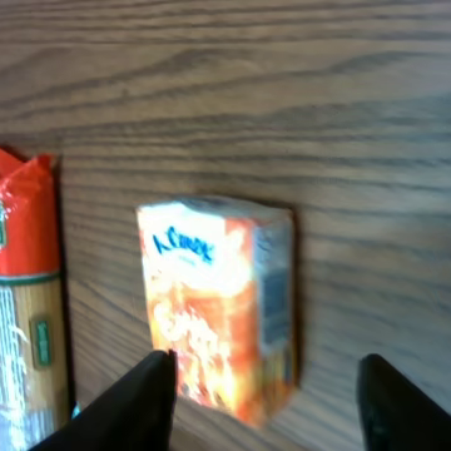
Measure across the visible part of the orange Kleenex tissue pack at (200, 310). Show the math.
Actual size ≈ 5.4 cm
Endpoints: (147, 312), (291, 309)
Apparent size = √((291 − 147)² + (312 − 309)²) = 144 px
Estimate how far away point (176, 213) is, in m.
0.138
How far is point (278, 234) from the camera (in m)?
0.136
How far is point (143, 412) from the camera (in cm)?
7.4
